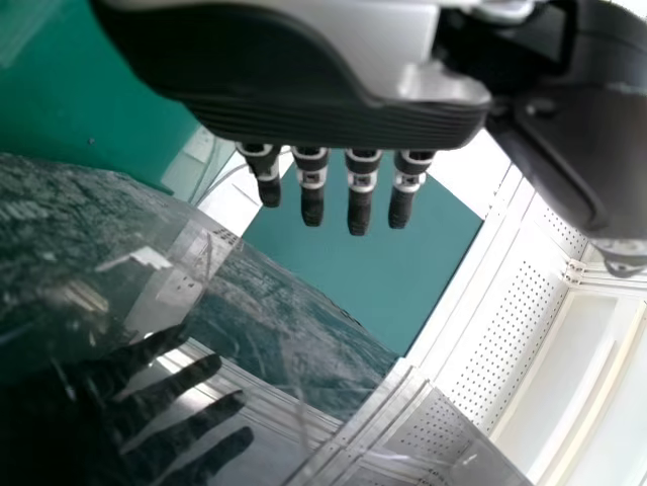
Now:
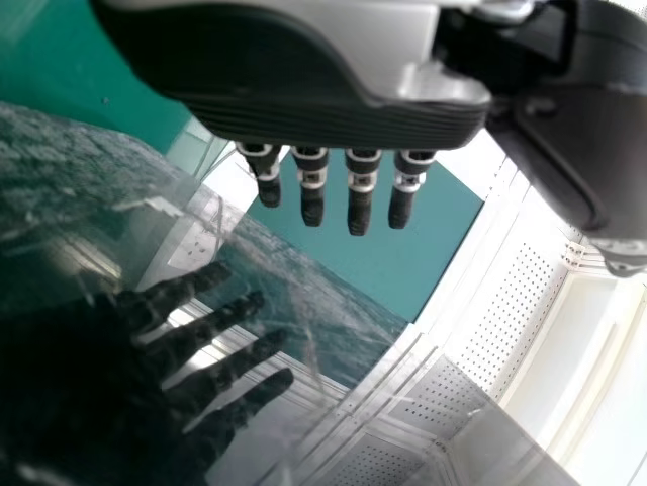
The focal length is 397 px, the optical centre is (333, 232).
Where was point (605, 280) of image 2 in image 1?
[605, 298]
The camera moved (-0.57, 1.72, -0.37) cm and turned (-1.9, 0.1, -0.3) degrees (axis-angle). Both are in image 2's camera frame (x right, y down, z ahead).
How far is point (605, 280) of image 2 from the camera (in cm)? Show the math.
Match in image 1: (605, 298)
Lens distortion: too large to triangulate
Estimated depth: about 83.0 cm
